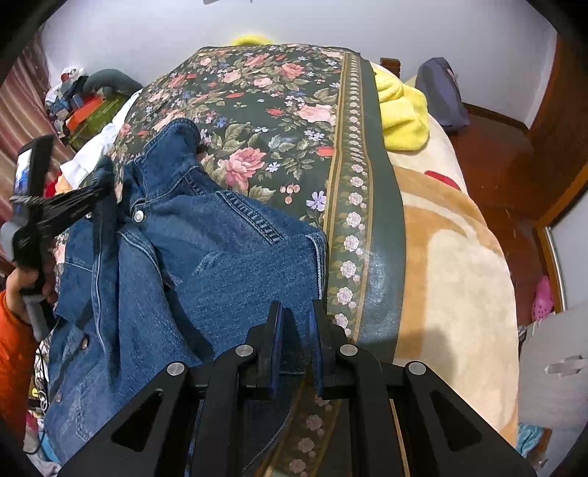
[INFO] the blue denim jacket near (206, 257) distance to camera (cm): 16.4
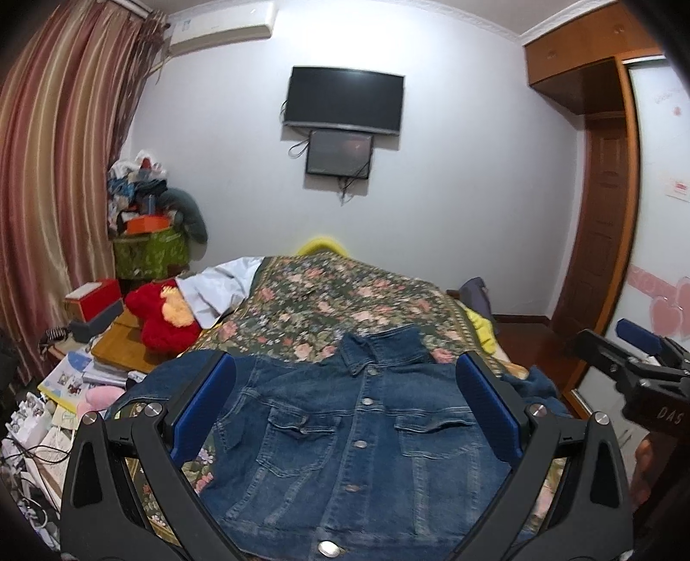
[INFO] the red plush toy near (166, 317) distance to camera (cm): 58.2
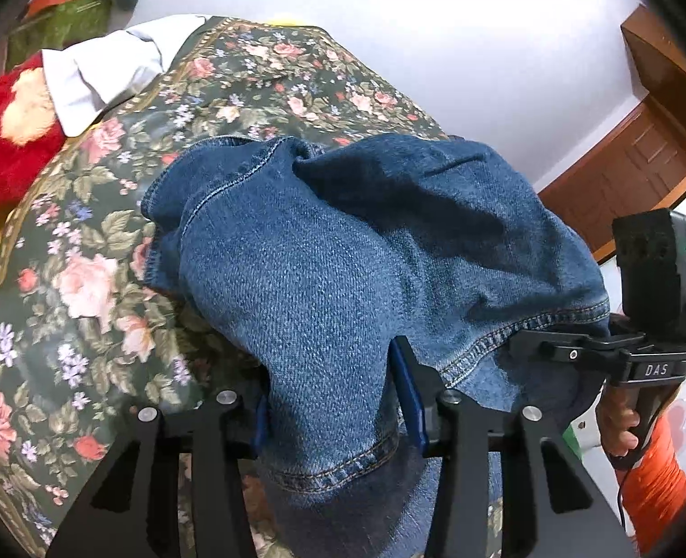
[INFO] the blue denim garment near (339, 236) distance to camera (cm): 10.3
